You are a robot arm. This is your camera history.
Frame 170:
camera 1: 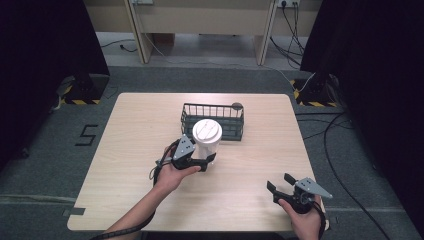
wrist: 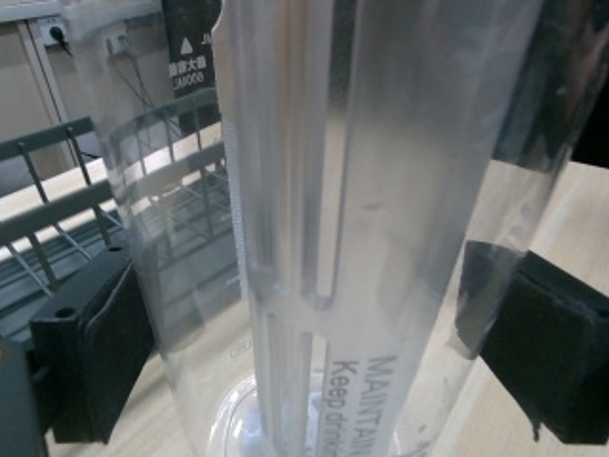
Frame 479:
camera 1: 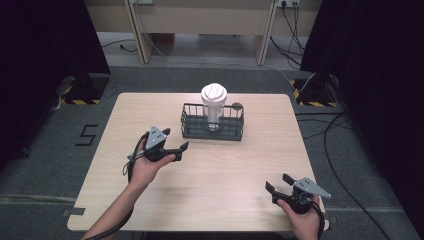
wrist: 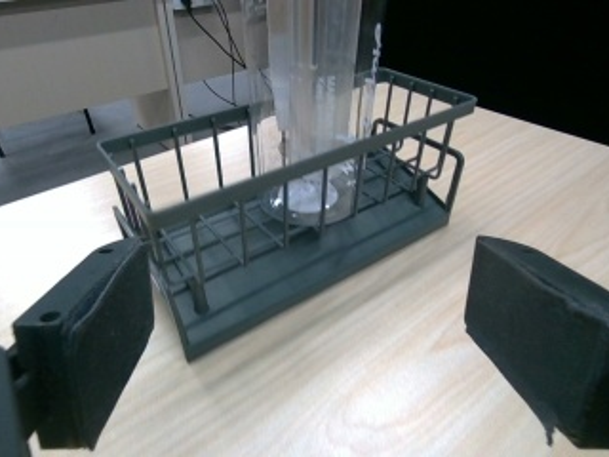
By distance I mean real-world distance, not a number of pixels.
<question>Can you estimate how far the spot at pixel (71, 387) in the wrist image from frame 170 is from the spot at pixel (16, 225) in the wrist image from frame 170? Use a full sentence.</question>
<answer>The segment joining the spot at pixel (16, 225) in the wrist image from frame 170 and the spot at pixel (71, 387) in the wrist image from frame 170 has a length of 4.3 inches.</answer>
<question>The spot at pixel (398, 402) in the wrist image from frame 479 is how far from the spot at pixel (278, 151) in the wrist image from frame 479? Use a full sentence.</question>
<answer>In the real scene, the spot at pixel (278, 151) in the wrist image from frame 479 and the spot at pixel (398, 402) in the wrist image from frame 479 are separated by 5.9 inches, point to point.</answer>
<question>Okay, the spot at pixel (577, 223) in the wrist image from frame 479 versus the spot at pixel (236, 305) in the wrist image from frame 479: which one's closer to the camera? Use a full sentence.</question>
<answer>Looking at the spot at pixel (577, 223) in the wrist image from frame 479 and the spot at pixel (236, 305) in the wrist image from frame 479, what sits nearer the lens is the spot at pixel (236, 305) in the wrist image from frame 479.</answer>
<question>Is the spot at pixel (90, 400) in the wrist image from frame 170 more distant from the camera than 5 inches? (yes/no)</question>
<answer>no</answer>
